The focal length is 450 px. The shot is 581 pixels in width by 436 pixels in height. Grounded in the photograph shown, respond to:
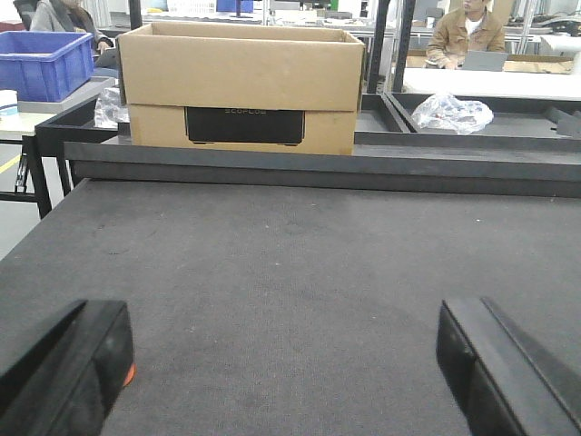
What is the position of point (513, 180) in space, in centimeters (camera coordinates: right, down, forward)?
(47.0, -3.7, 91.9)

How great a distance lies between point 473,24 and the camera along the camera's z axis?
290.1 cm

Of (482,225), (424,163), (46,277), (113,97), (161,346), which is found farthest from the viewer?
(113,97)

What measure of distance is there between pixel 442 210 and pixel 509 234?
12.3cm

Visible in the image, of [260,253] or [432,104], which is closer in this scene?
[260,253]

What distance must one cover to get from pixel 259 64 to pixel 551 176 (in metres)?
0.622

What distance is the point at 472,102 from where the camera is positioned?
5.311 feet

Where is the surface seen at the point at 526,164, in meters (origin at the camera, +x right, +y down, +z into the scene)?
(0.486, -0.067, 0.899)

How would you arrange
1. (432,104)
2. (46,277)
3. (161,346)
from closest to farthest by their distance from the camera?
1. (161,346)
2. (46,277)
3. (432,104)

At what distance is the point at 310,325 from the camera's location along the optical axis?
1.886ft

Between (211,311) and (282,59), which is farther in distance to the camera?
(282,59)

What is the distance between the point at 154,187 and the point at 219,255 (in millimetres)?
281

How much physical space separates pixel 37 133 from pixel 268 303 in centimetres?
99.1

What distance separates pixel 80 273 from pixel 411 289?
47.9 centimetres

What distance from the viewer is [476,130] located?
1521 mm

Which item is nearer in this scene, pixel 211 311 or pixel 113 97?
pixel 211 311

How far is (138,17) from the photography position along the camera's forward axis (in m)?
1.715

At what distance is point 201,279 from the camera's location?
65.0 centimetres

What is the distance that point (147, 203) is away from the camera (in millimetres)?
847

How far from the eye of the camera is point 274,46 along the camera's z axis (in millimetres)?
828

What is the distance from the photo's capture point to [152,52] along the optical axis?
0.824 m

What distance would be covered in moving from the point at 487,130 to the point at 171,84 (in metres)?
1.211

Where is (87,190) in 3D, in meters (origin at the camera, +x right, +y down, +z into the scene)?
(-0.382, -0.017, 0.894)
